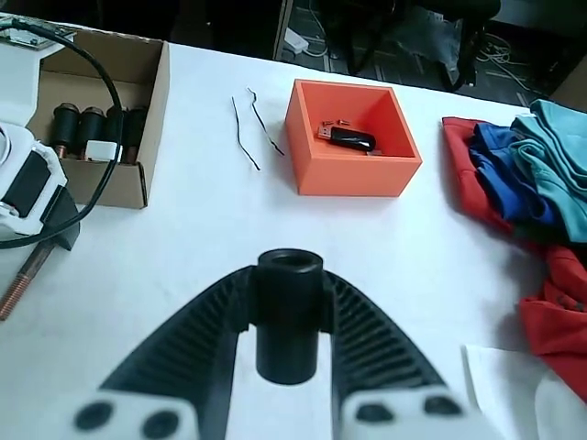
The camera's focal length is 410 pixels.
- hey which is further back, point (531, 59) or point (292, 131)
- point (531, 59)
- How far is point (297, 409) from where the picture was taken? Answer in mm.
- around 266 mm
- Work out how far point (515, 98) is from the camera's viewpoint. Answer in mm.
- around 1723 mm
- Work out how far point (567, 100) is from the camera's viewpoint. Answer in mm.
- around 1538 mm
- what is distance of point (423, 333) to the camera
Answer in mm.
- around 317 mm
